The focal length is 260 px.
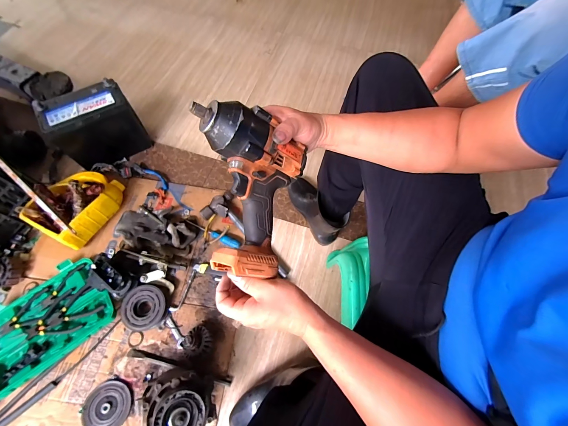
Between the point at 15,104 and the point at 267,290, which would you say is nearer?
the point at 267,290

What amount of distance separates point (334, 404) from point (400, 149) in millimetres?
351

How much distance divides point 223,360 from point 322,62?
4.205 feet

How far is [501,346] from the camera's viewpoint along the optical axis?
9.42 inches

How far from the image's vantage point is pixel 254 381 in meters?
0.645

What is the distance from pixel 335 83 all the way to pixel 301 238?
770 millimetres

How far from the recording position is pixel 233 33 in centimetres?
123.1

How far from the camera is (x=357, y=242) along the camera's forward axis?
2.092 feet

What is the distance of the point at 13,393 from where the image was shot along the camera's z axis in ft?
2.003

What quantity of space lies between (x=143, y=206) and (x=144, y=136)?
0.864 feet

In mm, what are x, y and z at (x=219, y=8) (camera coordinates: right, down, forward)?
(-329, -1049, 1314)

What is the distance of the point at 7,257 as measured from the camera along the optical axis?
0.732 m

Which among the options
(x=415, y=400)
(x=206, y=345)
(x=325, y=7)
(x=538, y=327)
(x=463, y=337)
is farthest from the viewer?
(x=325, y=7)

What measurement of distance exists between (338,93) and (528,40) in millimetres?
688

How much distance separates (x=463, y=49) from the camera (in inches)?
24.11

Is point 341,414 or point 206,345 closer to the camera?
point 341,414

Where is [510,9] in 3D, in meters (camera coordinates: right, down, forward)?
(0.625, -0.560, 0.706)

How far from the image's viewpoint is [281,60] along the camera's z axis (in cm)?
118.4

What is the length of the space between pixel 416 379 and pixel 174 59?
53.19 inches

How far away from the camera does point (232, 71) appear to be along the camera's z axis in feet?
3.688

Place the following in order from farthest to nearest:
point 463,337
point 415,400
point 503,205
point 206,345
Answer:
point 503,205
point 206,345
point 463,337
point 415,400

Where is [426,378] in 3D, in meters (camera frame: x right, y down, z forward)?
(0.169, 0.196, 0.304)

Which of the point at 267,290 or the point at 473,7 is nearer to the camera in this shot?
the point at 267,290
